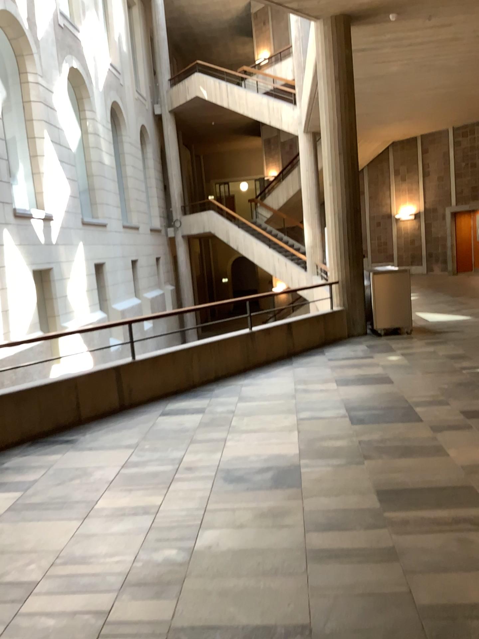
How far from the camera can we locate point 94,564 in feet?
9.19

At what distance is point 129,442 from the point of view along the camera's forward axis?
4.62 m

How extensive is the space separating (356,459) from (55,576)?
6.92ft

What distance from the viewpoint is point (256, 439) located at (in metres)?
4.39

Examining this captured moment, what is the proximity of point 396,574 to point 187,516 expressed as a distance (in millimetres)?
1260

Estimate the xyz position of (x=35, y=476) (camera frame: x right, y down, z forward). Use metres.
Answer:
(-1.54, 1.24, 4.04)

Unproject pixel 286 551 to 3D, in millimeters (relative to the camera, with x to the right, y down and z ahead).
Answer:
(251, 1237, 2768)

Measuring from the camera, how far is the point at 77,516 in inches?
132

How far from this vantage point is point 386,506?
3129 mm

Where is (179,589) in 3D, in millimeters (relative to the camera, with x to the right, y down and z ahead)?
(-279, 1313, 2541)

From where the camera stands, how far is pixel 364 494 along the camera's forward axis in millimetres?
3299

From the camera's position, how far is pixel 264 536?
9.59 ft

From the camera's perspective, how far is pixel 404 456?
381 cm

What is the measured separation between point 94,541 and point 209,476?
0.95 meters

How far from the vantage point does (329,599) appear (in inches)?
93.7
